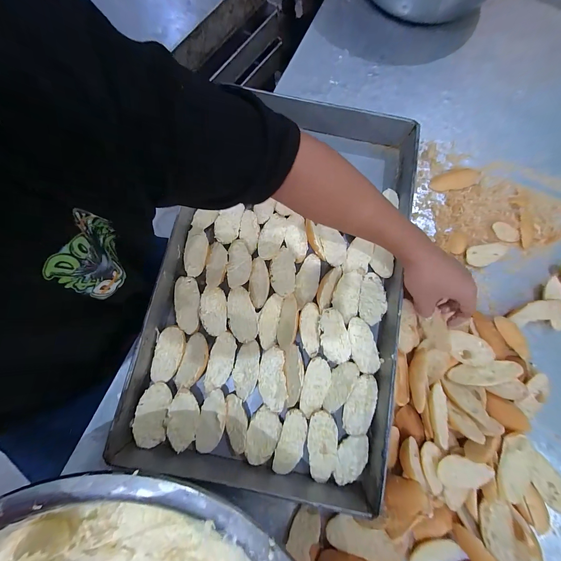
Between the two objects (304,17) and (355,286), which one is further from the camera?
(304,17)

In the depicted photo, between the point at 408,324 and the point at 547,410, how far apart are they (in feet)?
0.91

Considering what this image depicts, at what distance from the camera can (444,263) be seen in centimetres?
30.3

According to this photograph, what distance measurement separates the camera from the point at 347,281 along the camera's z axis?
416 millimetres

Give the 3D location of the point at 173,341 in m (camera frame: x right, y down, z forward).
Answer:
(-0.170, 0.096, 0.396)

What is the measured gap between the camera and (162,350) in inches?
15.47

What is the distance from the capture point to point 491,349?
1.257 ft

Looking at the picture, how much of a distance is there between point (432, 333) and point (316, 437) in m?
0.23

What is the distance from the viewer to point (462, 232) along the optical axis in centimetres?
45.4

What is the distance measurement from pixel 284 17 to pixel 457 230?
1.16 m

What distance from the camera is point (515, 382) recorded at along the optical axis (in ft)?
1.22

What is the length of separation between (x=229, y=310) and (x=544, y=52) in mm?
793

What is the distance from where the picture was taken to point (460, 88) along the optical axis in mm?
500

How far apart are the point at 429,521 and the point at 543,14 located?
94.2 centimetres

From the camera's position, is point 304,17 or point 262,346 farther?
point 304,17

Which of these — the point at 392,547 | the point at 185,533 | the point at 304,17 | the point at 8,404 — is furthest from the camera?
the point at 304,17

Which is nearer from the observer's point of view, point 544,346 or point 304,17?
point 544,346

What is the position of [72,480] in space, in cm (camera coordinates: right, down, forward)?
(-19.8, 19.0, 23.8)

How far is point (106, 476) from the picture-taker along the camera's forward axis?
0.24m

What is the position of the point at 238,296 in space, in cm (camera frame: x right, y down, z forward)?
(-6.9, 2.6, 40.9)

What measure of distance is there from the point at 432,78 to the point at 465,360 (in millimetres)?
544

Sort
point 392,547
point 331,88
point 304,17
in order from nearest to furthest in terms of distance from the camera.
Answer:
point 392,547, point 331,88, point 304,17

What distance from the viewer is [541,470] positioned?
36.7 centimetres
